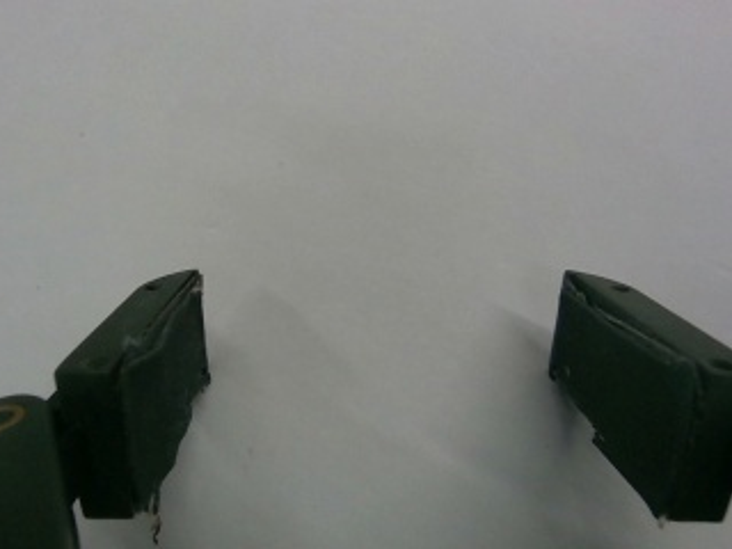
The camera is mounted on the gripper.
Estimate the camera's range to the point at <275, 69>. around 0.149 m
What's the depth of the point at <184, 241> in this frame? around 0.118 m
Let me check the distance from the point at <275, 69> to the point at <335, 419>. around 0.106 m
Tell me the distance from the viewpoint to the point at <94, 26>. around 0.156 m
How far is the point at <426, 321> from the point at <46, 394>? around 0.082 m
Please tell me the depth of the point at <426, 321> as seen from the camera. around 0.112 m
